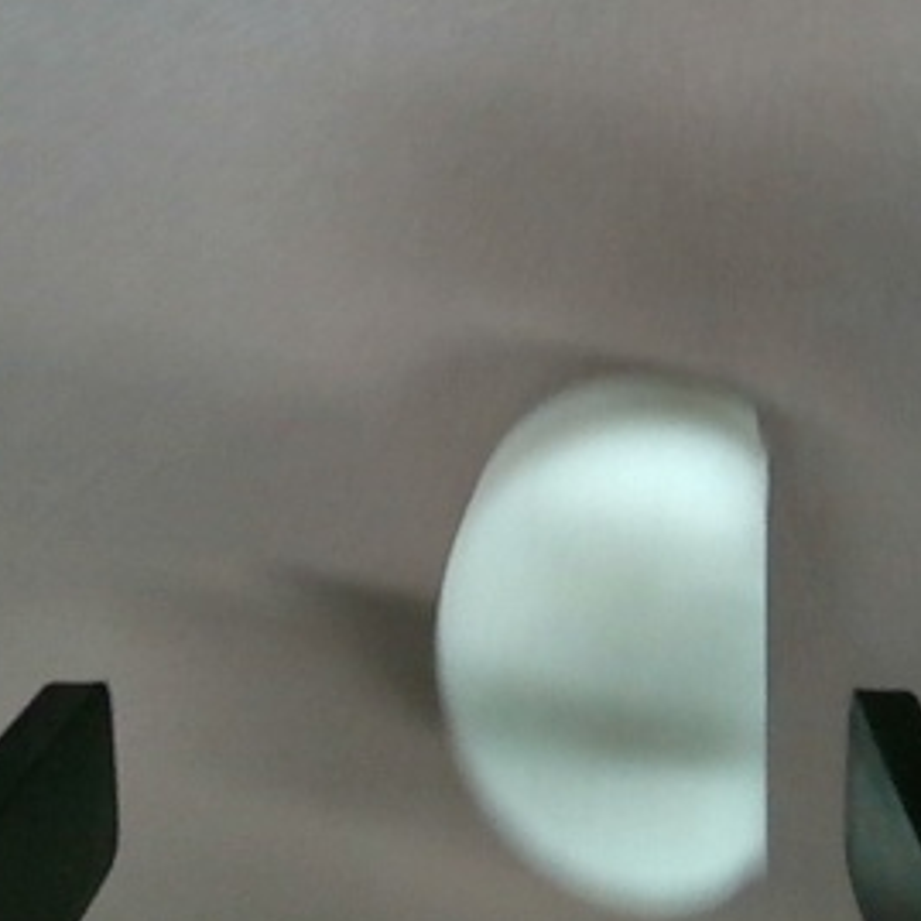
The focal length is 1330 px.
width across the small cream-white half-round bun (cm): 4.3
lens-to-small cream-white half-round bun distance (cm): 16.9
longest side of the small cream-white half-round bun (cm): 7.1
